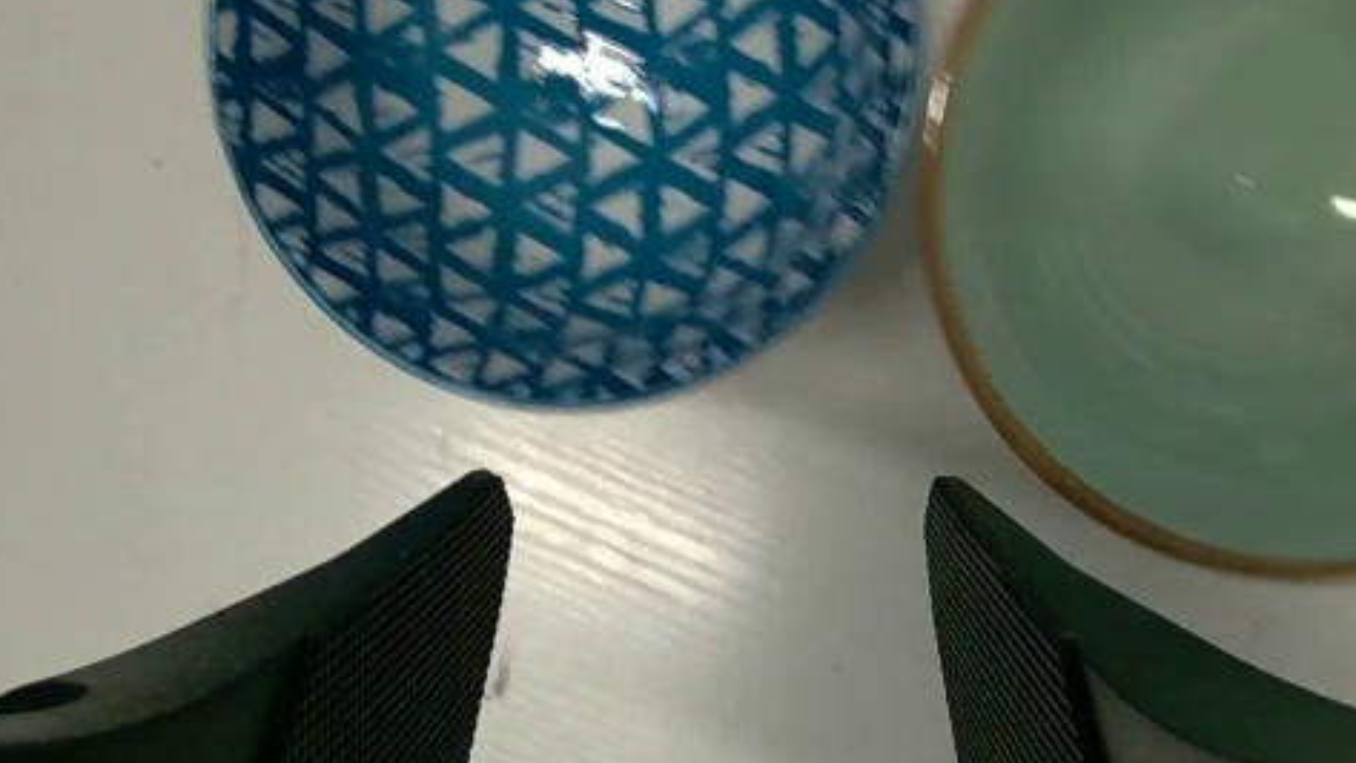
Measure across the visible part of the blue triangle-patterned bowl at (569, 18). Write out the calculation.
True size ≈ 11.6 cm
Opposite edges: (210, 37), (918, 37)
Size in pixels = 918 - 210 = 708 px
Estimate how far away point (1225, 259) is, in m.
0.203
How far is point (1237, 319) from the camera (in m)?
0.205
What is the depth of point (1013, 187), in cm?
19.1
